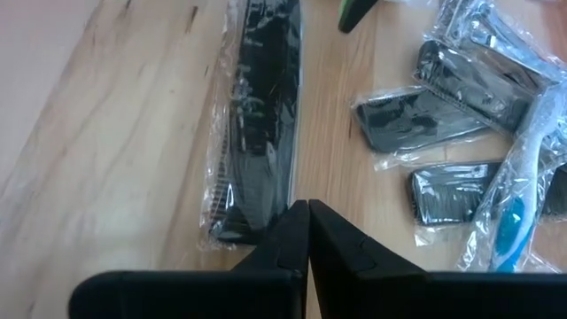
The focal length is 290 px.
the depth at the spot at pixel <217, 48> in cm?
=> Estimated at 13.1 cm.
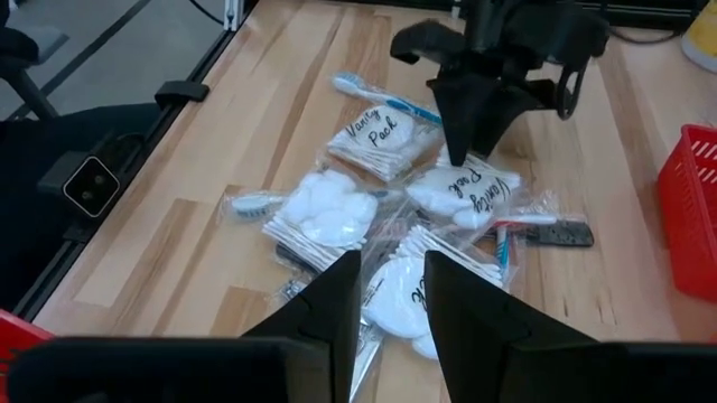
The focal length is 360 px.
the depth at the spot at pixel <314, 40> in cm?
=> Estimated at 50.3 cm.
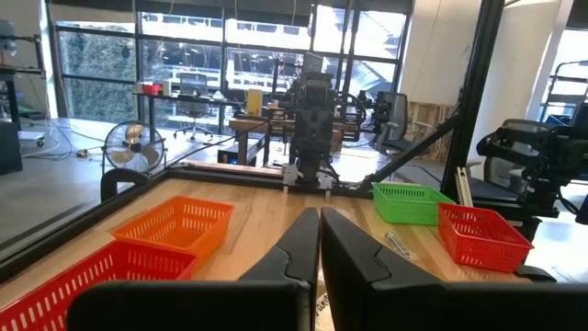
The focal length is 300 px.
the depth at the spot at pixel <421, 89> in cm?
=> Estimated at 443.6 cm.
